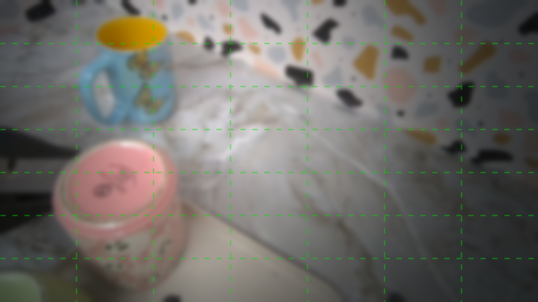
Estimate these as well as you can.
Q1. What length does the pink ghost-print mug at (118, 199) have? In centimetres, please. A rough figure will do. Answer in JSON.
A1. {"value_cm": 14}

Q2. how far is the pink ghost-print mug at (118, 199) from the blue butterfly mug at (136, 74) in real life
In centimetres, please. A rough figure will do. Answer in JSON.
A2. {"value_cm": 20}

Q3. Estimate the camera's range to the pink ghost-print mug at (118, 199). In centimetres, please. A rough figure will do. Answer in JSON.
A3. {"value_cm": 22}

